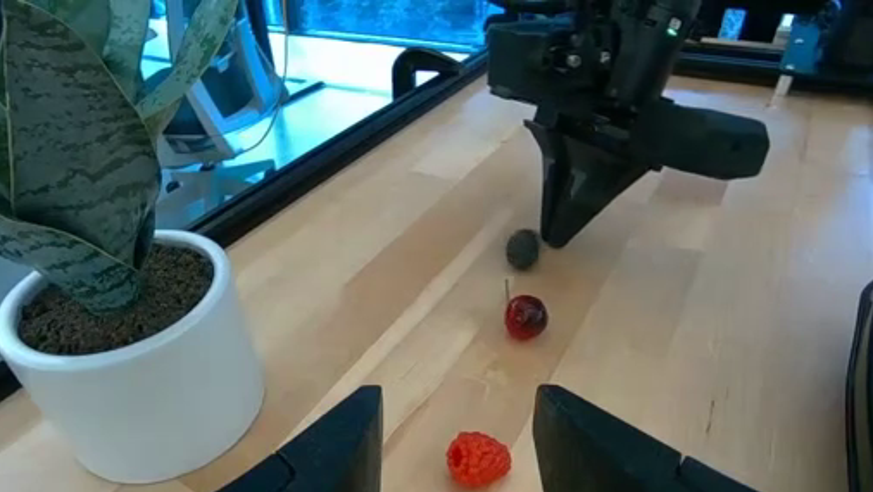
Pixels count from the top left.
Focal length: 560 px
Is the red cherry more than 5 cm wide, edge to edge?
No
